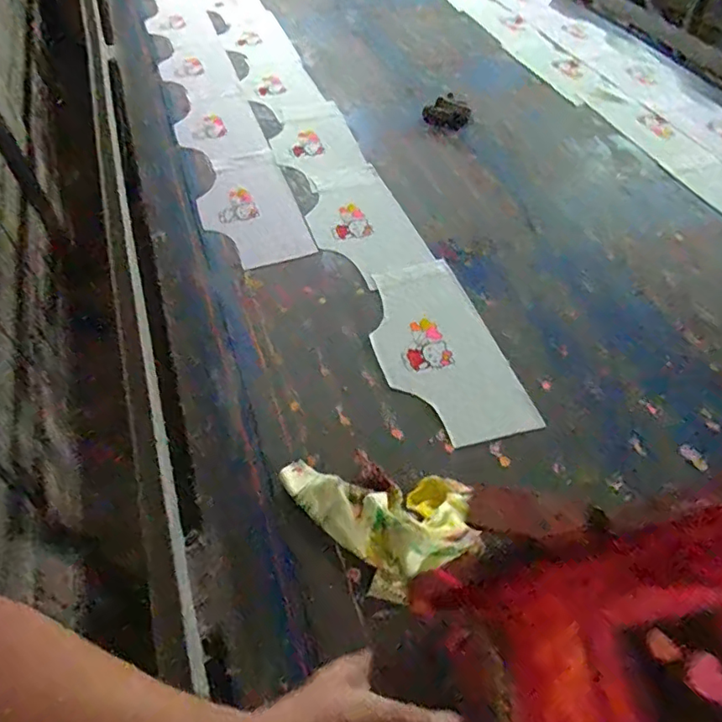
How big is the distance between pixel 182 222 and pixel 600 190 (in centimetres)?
69.3

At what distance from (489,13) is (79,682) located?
1.588 metres

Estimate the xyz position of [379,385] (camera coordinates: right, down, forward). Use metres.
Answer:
(0.022, 0.031, 0.681)

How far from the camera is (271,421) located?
0.672 meters

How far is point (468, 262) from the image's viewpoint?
2.727ft

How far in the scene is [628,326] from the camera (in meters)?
0.724

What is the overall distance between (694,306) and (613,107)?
1.916ft

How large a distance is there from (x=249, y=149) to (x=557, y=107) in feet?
2.053

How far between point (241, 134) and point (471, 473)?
2.571ft

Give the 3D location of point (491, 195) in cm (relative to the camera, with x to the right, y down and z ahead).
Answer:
(21.8, -27.7, 91.4)

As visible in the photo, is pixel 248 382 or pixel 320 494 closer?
pixel 320 494

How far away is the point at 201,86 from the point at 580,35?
89.5 centimetres

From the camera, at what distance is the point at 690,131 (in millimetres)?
1044

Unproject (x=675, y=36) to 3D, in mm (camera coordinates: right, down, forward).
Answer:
(1038, -1071, 1806)

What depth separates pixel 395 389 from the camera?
26.75 inches

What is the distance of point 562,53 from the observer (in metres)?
1.249

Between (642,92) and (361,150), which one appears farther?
(642,92)

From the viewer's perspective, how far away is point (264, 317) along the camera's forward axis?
30.13 inches

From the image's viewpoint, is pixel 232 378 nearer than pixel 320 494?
No

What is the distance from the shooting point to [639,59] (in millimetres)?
1234

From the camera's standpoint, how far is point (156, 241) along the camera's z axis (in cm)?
87.4

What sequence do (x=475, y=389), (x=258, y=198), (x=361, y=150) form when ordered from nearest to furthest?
(x=475, y=389), (x=258, y=198), (x=361, y=150)

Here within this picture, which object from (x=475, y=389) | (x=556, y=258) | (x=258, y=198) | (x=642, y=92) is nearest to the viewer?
(x=475, y=389)
